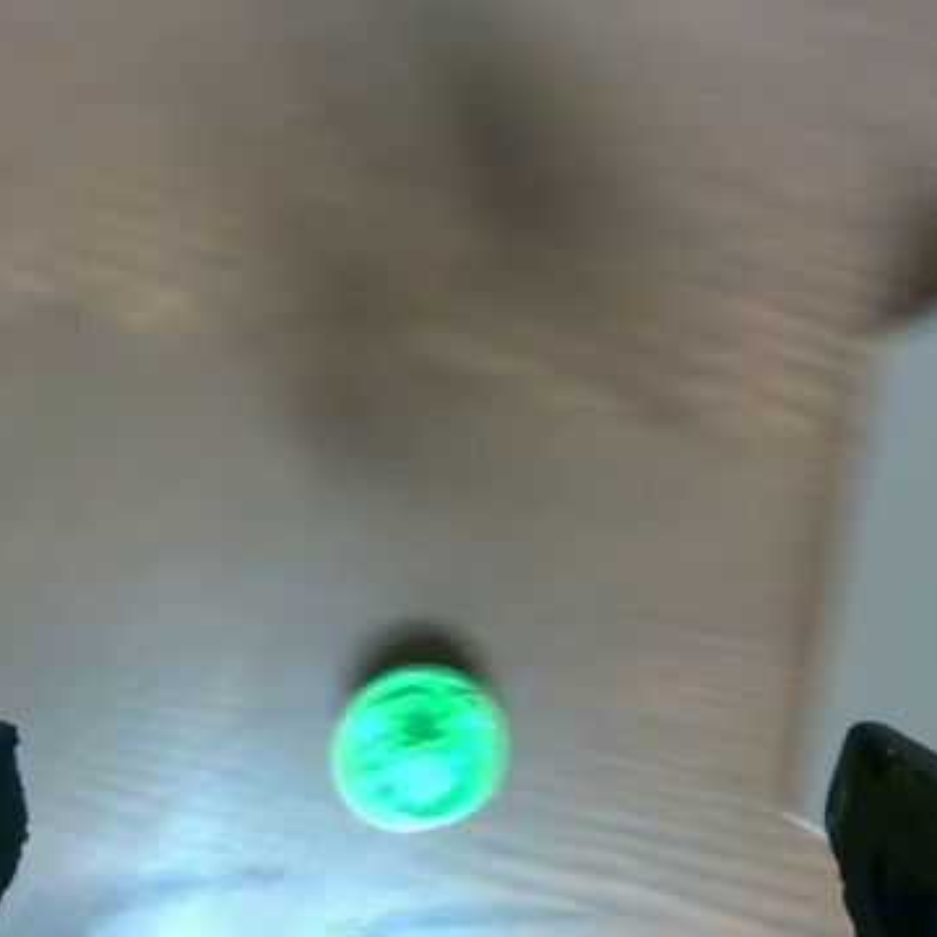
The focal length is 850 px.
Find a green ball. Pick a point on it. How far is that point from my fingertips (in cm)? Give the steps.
Where the fingertips would meet: pixel (405, 769), depth ≈ 9.5 cm
Green ball: pixel (417, 756), depth ≈ 27.8 cm
Ahead = object depth - fingertip depth = 27.8 - 9.5 = 18.3 cm
Right of the fingertips ≈ 0.2 cm
Down from the fingertips ≈ 6.0 cm
Distance = √(ahead² + right² + down²) = √(18.3² + 0.2² + 6.0²) = 19.3 cm
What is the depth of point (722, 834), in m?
0.308
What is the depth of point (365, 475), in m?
0.311
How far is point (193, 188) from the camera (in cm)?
31.8
